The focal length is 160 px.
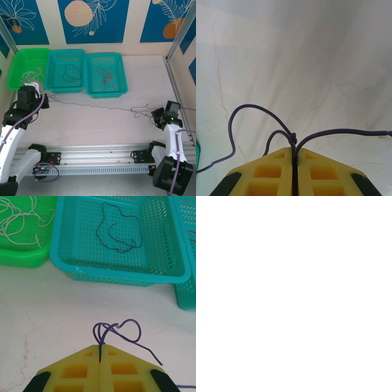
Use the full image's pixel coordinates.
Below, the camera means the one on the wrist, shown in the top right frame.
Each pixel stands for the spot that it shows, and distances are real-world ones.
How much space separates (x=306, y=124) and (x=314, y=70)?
52mm

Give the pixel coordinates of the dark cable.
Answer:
(347, 130)

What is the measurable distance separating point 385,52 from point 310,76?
59 mm

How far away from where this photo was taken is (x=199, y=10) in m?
0.212

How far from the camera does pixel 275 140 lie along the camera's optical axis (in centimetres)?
17.9

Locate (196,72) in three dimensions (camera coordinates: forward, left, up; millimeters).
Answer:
(244, 149, 40)

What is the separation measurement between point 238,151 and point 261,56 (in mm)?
137

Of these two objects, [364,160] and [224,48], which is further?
[224,48]

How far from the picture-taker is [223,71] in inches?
8.17

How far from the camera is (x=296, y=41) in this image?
0.143m

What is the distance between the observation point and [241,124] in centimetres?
20.7

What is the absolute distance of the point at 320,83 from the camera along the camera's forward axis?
0.138 meters

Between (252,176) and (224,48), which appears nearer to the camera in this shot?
(252,176)

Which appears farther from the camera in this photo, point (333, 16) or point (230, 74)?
point (230, 74)

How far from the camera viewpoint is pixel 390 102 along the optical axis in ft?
0.369

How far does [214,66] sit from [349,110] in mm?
183

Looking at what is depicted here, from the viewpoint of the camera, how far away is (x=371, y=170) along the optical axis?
12.8cm

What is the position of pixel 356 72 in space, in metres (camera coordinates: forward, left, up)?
(0.121, -0.047, 0.020)
